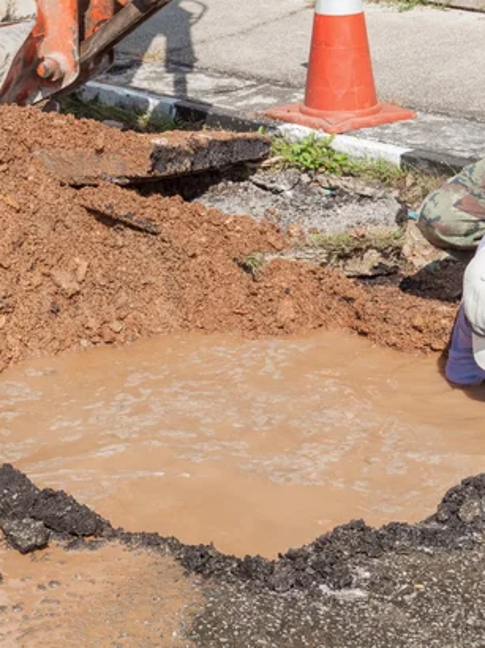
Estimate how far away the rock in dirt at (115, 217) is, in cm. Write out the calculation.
Endpoints: (81, 206), (159, 230)
True size ≈ 34.8 cm
Apparent size = √((159 − 81)² + (230 − 206)²) = 82 px
Focal length ≈ 1210 px
Depth = focal length × true size ÷ apparent size = 1210 × 34.8 ÷ 82 = 513.5 cm
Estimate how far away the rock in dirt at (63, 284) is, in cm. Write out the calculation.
Endpoints: (55, 268), (73, 296)
True size ≈ 13.5 cm
Apparent size = √((73 − 55)² + (296 − 268)²) = 33 px
Depth = focal length × true size ÷ apparent size = 1210 × 13.5 ÷ 33 = 495.0 cm
